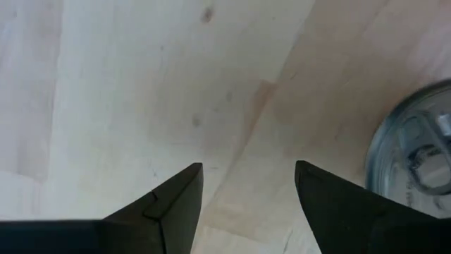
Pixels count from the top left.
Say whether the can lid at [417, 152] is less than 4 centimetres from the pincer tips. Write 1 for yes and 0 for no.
0
